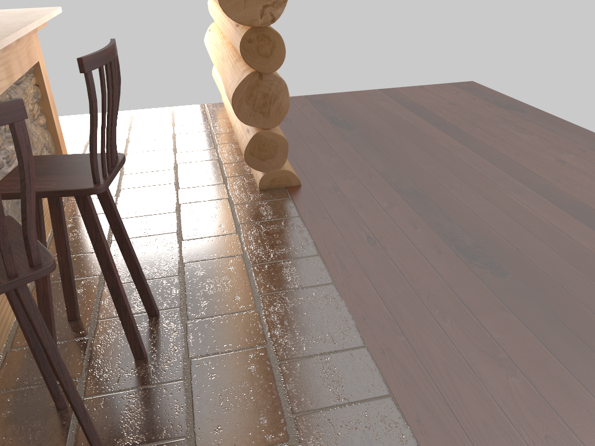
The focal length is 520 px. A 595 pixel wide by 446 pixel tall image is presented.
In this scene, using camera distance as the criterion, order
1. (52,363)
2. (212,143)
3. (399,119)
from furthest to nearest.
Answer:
(399,119) → (212,143) → (52,363)

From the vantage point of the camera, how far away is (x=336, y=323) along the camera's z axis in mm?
2503

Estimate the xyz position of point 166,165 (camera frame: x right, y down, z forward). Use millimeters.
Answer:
(-1117, -488, 4393)

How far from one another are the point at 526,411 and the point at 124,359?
67.1 inches

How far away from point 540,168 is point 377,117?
1.86 meters

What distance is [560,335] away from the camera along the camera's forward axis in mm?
2379

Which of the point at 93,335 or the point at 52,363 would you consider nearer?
the point at 52,363

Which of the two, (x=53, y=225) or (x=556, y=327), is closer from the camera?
(x=53, y=225)

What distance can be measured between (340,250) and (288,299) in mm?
562

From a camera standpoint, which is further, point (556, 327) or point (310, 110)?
point (310, 110)

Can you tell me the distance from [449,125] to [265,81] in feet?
7.80

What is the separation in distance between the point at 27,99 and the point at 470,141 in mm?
3626

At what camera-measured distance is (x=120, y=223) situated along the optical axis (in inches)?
90.1

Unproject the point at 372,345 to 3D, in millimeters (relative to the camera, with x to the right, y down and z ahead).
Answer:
(344, 560, 2359)

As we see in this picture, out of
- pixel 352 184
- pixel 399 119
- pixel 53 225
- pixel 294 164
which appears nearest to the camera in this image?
pixel 53 225

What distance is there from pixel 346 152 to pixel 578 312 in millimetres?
2479

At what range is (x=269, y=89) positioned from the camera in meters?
3.57

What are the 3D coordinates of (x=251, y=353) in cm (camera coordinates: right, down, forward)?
(-21, 59, 233)

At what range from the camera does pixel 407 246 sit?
10.2 ft

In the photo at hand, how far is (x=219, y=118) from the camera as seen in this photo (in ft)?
18.3

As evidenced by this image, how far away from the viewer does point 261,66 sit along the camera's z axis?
343cm

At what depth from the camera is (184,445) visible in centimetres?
191

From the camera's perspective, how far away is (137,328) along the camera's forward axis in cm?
228
